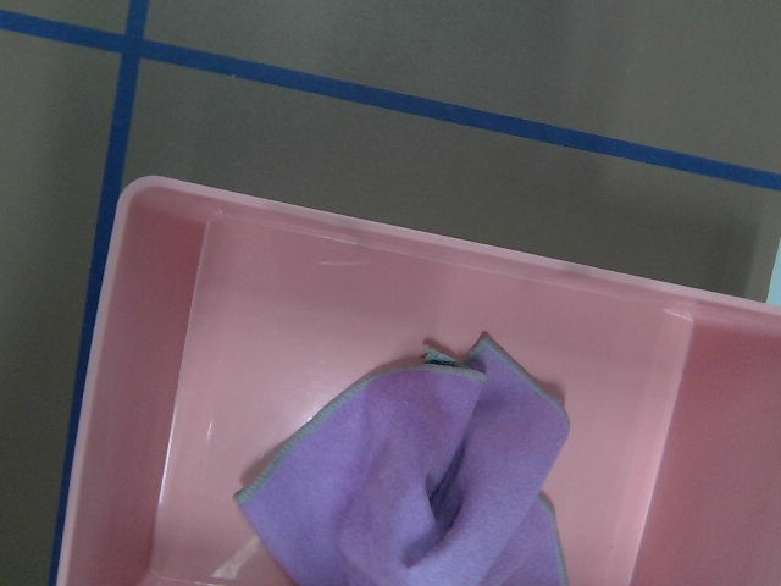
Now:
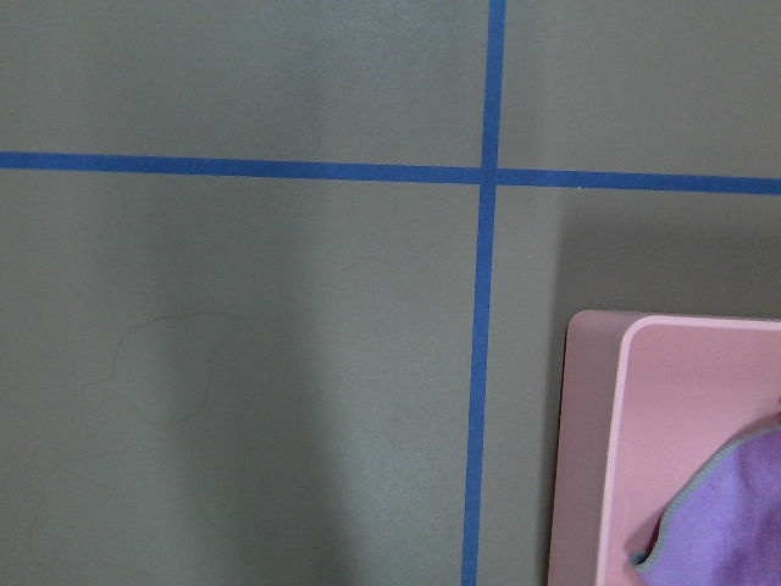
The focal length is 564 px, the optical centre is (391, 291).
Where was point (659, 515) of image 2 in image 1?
[278, 448]
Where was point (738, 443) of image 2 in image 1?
[370, 380]
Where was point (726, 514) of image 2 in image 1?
[348, 455]
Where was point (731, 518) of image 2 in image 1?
[352, 459]
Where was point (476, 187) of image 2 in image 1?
[117, 56]
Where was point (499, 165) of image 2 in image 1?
[145, 36]
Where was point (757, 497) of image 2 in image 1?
[372, 437]
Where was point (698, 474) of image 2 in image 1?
[326, 408]
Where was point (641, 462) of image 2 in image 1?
[267, 386]
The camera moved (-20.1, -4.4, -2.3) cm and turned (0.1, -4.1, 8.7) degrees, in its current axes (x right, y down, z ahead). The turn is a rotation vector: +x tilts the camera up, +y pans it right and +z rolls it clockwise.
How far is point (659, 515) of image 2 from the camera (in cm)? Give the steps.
Match in image 1: (278, 448)
Lens distortion: small
Corrected for the turn = (278, 448) rotated by (-0.1, 4.1, -8.7) degrees = (344, 460)
Parallax in x = 344 - 659 = -315 px
Pixels from centre = 344 - 391 = -47 px
Depth = (focal length * move right - pixels from centre * move ahead) / parallax = (564 * (-20.1) - (-47) * (-2.3)) / (-315) = (-11336.4 - 108.1) / (-315) = -11444.5 / (-315) = 36.3 cm
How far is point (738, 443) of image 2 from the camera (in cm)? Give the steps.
Match in image 1: (370, 380)
Lens distortion: small
Corrected for the turn = (370, 380) rotated by (-0.1, 4.1, -8.7) degrees = (424, 380)
Parallax in x = 424 - 738 = -314 px
Pixels from centre = 424 - 391 = 33 px
Depth = (focal length * move right - pixels from centre * move ahead) / parallax = (564 * (-20.1) - 33 * (-2.3)) / (-314) = (-11336.4 - (-75.9)) / (-314) = -11260.5 / (-314) = 35.9 cm
